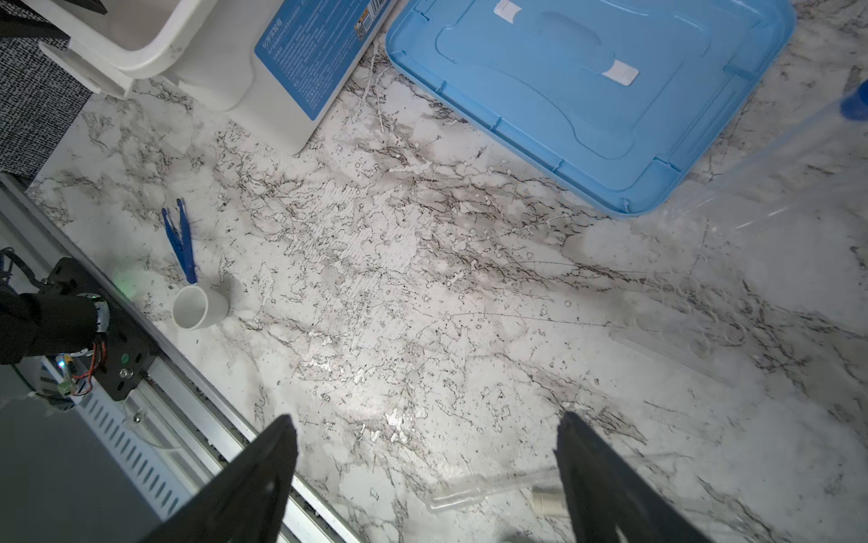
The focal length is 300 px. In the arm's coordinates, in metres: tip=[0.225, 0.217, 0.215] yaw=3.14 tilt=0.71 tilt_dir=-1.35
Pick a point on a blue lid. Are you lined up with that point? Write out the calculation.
Blue lid: at (607, 87)
Going straight down, the gripper lands at: (458, 367)
Offset right in the image ≈ 0.157 m
Offset up in the image ≈ 0.249 m
Image right, in the arm's axes = (cos(yaw), sin(yaw)) = (cos(3.14), sin(3.14)) = (-1.000, 0.002)
Image up, in the arm's axes = (-sin(yaw), cos(yaw)) = (-0.002, -1.000)
Move = offset right × image right + offset up × image up = 0.157 × (-1.000, 0.002) + 0.249 × (-0.002, -1.000) = (-0.157, -0.249) m
New position = tip + move = (0.225, 0.217) + (-0.157, -0.249) = (0.068, -0.032) m
Distance to move = √((-0.157)² + (-0.249)²) = 0.294 m
Lined up (within 0.02 m)? 0.294 ≥ 0.02, so no
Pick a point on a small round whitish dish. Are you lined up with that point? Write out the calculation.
Small round whitish dish: at (200, 308)
Going straight down, the gripper lands at: (458, 367)
Offset right in the image ≈ -0.281 m
Offset up in the image ≈ 0.058 m
Image right, in the arm's axes = (cos(yaw), sin(yaw)) = (cos(3.14), sin(3.14)) = (-1.000, 0.002)
Image up, in the arm's axes = (-sin(yaw), cos(yaw)) = (-0.002, -1.000)
Move = offset right × image right + offset up × image up = -0.281 × (-1.000, 0.002) + 0.058 × (-0.002, -1.000) = (0.281, -0.059) m
New position = tip + move = (0.225, 0.217) + (0.281, -0.059) = (0.506, 0.158) m
Distance to move = √(0.281² + (-0.059)²) = 0.287 m
Lined up (within 0.02 m)? 0.287 ≥ 0.02, so no
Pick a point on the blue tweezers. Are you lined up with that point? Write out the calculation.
Blue tweezers: at (182, 245)
Going straight down, the gripper lands at: (458, 367)
Offset right in the image ≈ -0.325 m
Offset up in the image ≈ 0.128 m
Image right, in the arm's axes = (cos(yaw), sin(yaw)) = (cos(3.14), sin(3.14)) = (-1.000, 0.002)
Image up, in the arm's axes = (-sin(yaw), cos(yaw)) = (-0.002, -1.000)
Move = offset right × image right + offset up × image up = -0.325 × (-1.000, 0.002) + 0.128 × (-0.002, -1.000) = (0.325, -0.129) m
New position = tip + move = (0.225, 0.217) + (0.325, -0.129) = (0.550, 0.088) m
Distance to move = √(0.325² + (-0.129)²) = 0.350 m
Lined up (within 0.02 m)? 0.350 ≥ 0.02, so no
